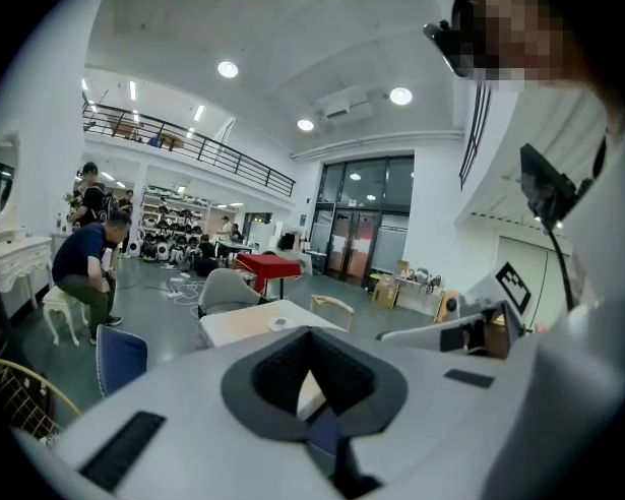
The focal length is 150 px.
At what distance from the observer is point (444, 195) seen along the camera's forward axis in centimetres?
299.4

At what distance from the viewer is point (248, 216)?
7.194 metres

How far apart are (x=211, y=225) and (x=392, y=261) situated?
589.8 centimetres

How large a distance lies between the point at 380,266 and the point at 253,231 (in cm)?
549.5

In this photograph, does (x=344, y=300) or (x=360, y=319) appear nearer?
(x=360, y=319)

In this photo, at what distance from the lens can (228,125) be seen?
4229mm

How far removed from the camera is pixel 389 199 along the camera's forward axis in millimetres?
4153

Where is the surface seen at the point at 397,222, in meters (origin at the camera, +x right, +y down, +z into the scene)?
(2.430, -0.799, 4.028)

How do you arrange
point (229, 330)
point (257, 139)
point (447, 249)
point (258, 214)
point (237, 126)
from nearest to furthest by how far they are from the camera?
1. point (229, 330)
2. point (447, 249)
3. point (237, 126)
4. point (257, 139)
5. point (258, 214)

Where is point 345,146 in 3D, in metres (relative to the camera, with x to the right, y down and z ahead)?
(1.118, -3.513, 4.608)

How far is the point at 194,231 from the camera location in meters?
3.814

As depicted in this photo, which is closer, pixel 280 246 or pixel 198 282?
pixel 198 282

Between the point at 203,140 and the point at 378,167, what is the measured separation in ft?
18.028

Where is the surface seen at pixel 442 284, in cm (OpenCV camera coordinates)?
(282.5, 73.0, 272.4)

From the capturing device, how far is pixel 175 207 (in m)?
3.354

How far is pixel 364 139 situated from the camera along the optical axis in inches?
157.82

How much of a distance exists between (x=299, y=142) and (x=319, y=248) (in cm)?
434.5

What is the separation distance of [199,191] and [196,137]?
1.750 metres

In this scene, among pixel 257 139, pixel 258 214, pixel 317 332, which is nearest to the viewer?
pixel 317 332

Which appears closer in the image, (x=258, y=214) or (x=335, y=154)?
(x=335, y=154)

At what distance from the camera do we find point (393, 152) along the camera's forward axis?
12.941 ft

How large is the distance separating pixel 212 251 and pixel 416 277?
454.4 cm

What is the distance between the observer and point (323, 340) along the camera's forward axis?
0.292ft
